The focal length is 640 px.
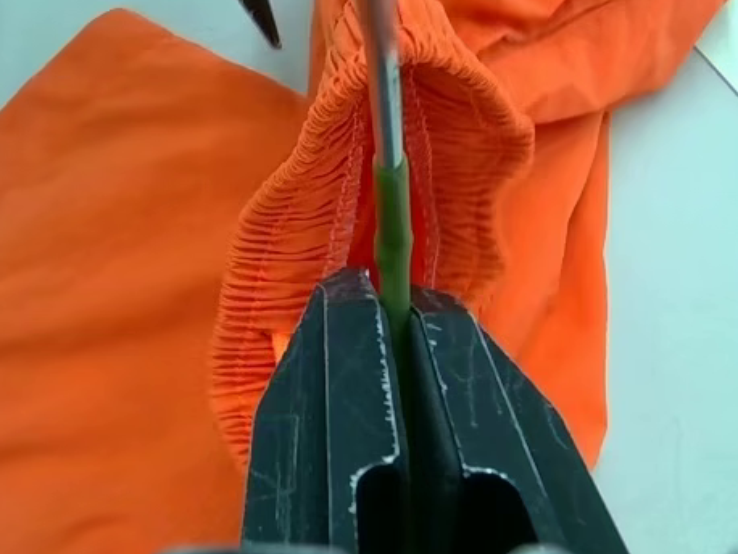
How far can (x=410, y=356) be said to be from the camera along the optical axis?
7.3 centimetres

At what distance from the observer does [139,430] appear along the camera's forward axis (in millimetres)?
207

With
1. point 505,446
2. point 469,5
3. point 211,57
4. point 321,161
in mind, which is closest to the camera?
point 505,446

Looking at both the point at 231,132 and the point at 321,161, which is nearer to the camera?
the point at 321,161

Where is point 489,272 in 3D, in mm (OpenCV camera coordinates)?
(26, -1, 138)

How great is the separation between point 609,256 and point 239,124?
0.161 metres

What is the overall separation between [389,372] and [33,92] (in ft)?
0.800

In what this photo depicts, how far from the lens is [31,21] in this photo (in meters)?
0.273

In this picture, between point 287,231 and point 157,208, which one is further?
point 157,208

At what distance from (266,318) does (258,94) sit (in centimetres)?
15.8

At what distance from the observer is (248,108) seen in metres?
0.255

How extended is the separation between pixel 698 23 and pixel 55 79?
0.265 meters

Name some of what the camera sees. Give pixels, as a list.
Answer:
- wire hanger [371, 45]

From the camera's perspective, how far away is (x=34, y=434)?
0.202 meters

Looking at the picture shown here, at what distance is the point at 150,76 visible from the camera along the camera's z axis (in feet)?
0.840

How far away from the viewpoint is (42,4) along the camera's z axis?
27.8 centimetres

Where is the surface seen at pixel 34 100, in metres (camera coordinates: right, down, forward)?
(-0.135, -0.072, 0.247)

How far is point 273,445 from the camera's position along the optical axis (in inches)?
2.45
